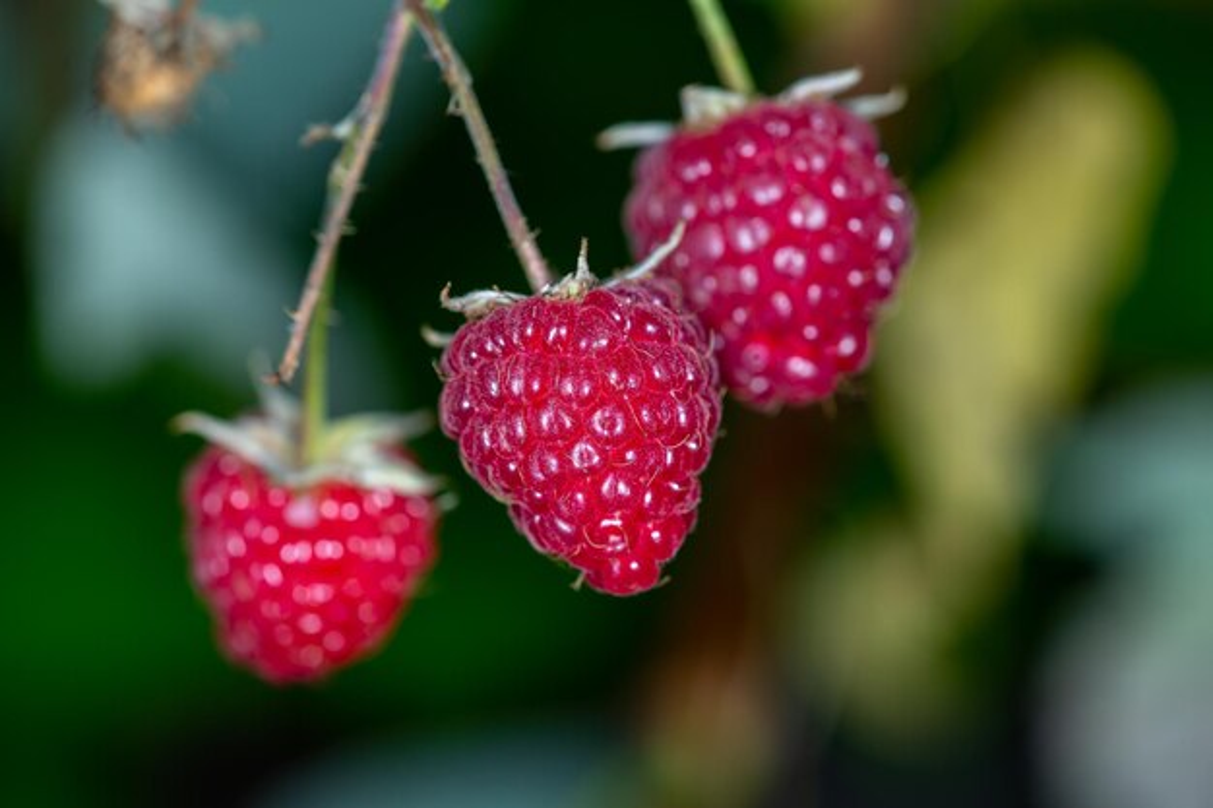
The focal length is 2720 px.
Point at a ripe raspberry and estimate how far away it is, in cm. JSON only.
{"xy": [776, 237], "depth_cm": 18.0}
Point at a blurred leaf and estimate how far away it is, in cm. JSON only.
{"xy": [985, 376], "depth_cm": 26.4}
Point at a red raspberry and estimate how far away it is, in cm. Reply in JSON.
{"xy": [588, 423], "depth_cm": 16.3}
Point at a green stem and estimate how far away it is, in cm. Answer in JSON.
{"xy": [316, 376], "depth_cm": 19.0}
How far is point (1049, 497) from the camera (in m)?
0.29
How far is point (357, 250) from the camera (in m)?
0.28
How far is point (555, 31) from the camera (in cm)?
27.4
